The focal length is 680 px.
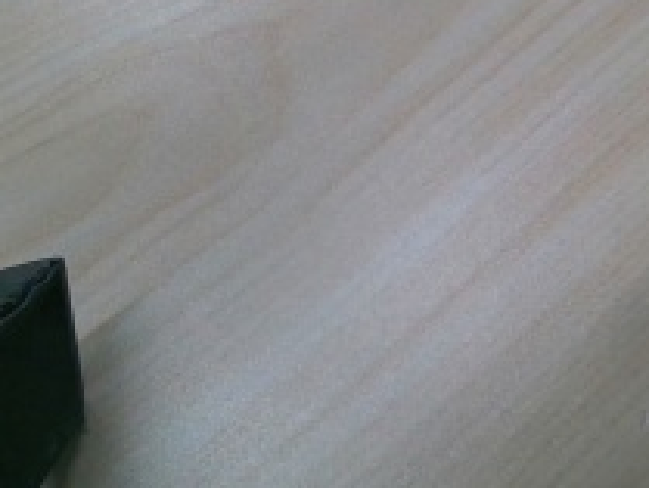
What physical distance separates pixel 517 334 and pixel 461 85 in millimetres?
49

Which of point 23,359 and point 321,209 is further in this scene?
point 321,209

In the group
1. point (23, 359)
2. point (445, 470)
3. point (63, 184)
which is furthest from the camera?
point (63, 184)

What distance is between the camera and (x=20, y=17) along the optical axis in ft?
0.440

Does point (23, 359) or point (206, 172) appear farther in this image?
point (206, 172)

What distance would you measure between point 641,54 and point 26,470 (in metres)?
0.125

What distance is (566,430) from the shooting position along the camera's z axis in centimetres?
9.8

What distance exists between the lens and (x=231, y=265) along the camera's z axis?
11.0 cm

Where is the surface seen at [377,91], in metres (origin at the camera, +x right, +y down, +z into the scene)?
(0.010, -0.028, 0.125)

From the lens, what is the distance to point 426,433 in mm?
98

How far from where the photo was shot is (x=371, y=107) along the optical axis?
0.406ft

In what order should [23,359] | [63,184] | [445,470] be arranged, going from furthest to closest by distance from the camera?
[63,184] > [445,470] > [23,359]

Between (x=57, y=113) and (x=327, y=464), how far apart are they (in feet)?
0.259

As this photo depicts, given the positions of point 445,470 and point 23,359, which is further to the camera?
point 445,470

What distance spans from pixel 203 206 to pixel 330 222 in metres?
0.022

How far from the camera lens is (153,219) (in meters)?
0.114

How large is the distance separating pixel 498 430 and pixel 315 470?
0.027 m

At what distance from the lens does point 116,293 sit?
108mm

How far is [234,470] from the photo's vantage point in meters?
0.096

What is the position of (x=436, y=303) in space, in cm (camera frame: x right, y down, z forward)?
(1.8, 0.9, 10.7)

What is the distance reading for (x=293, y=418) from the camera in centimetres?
9.9

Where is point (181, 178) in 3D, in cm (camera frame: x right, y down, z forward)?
(-2.5, -1.1, 11.7)
